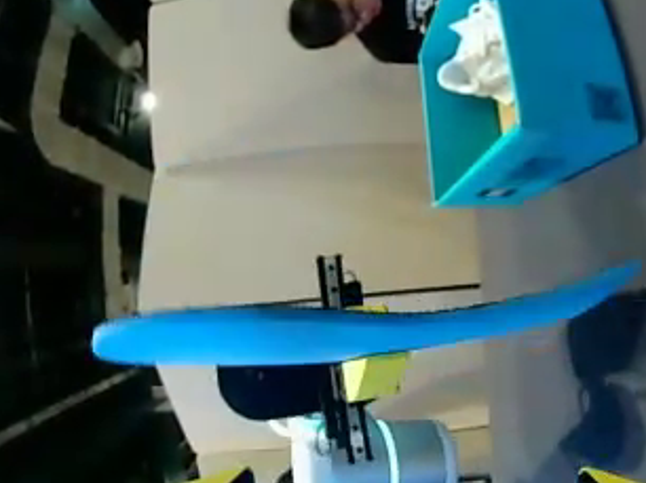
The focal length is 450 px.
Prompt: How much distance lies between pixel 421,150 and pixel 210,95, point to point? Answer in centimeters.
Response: 98 centimeters

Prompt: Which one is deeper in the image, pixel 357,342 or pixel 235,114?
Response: pixel 235,114

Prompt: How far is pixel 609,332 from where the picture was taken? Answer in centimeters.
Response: 43 centimeters

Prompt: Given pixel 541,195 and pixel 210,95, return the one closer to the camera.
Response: pixel 541,195

